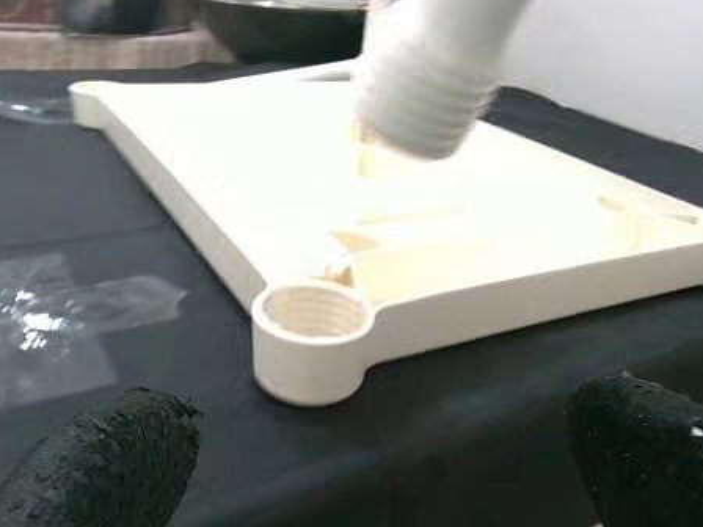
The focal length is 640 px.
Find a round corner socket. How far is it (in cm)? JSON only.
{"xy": [327, 352], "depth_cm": 30.4}
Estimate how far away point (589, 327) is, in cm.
41.0
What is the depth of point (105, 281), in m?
0.402
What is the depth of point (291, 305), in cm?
32.7
